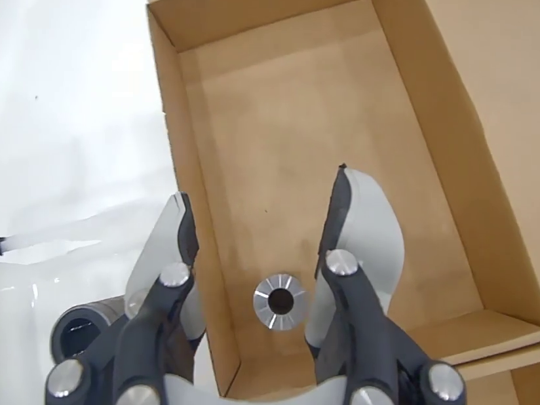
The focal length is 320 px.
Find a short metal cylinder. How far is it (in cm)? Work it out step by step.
Position in the image: (281, 304)
Edge pixels: (276, 275), (284, 330)
Size in the image = √((284 - 276)² + (330 - 275)²) = 56 px
True size ≈ 3.8 cm
Distance = focal length × true size / size in the image = 320 × 3.8 / 56 = 21.7 cm
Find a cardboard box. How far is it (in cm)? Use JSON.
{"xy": [476, 59], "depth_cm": 21.9}
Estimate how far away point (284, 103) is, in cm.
28.9
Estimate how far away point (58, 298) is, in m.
0.281
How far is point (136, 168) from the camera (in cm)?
29.8
